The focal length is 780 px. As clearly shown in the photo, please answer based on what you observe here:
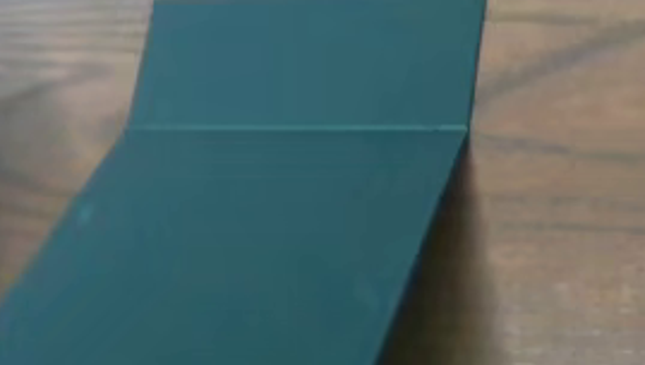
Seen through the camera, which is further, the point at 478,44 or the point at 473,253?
the point at 478,44

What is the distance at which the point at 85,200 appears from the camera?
1.379 ft

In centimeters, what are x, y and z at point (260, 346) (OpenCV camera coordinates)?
(-2.3, 6.3, 30.7)

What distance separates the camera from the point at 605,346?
28.7cm

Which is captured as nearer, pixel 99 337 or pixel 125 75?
pixel 99 337

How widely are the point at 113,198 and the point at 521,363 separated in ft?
0.720

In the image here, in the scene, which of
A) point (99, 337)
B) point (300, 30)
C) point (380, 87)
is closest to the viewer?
point (99, 337)

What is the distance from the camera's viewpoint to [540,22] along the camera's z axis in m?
0.340

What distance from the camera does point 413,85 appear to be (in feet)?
1.194

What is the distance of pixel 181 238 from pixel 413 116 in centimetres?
11.8

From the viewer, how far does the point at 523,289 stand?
31.1cm

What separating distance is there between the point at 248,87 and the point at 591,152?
18.3cm

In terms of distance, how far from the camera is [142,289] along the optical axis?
358mm

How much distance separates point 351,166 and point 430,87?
51 millimetres

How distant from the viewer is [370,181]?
1.134 feet

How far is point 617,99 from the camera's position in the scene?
311mm

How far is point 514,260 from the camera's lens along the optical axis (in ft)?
1.039

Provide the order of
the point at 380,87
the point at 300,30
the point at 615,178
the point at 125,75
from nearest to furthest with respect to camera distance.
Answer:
the point at 615,178, the point at 380,87, the point at 300,30, the point at 125,75

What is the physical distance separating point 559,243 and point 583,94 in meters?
0.065

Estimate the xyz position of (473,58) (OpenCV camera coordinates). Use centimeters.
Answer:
(6.9, -5.6, 35.2)

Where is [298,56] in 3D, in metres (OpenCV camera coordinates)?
(-0.010, -0.062, 0.405)

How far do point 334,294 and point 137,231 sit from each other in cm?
11.9

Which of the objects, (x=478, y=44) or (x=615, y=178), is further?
(x=478, y=44)
